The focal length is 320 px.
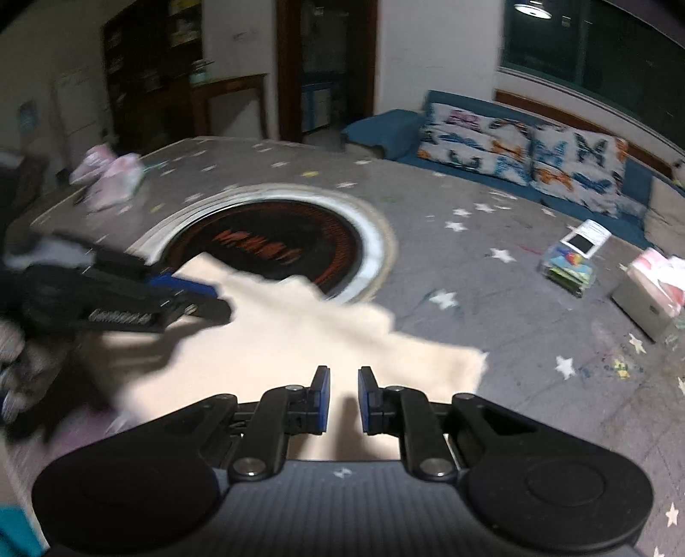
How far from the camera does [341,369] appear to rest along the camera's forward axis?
20.1cm

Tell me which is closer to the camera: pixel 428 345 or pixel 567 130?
pixel 428 345

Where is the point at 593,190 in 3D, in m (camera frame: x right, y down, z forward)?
(1.420, -0.604, 1.309)

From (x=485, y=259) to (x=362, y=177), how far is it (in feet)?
0.827

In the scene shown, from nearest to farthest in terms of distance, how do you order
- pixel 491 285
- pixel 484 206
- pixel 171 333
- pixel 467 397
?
pixel 467 397 → pixel 171 333 → pixel 491 285 → pixel 484 206

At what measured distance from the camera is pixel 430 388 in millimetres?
195

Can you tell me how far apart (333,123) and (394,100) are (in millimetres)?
1845

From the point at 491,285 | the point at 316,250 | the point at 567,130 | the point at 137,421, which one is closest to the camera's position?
the point at 137,421

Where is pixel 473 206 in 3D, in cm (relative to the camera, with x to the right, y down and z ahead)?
(19.1, -13.1, 42.4)

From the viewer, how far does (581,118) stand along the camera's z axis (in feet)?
5.094

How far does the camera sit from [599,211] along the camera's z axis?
4.331ft

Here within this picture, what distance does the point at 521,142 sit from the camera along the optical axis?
144.5 centimetres

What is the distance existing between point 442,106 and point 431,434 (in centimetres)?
200.4

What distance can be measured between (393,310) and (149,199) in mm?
444

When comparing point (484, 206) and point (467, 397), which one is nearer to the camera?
point (467, 397)

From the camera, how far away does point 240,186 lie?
46.2 centimetres

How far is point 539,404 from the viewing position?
19.3 cm

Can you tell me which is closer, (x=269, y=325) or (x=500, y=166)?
(x=269, y=325)

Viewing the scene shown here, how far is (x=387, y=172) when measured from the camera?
0.507m

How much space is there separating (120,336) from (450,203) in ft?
1.419

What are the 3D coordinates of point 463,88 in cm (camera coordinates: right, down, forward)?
(76.6, -132.3, 159.9)

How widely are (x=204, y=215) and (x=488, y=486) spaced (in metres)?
0.438

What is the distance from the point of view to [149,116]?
8.682 ft
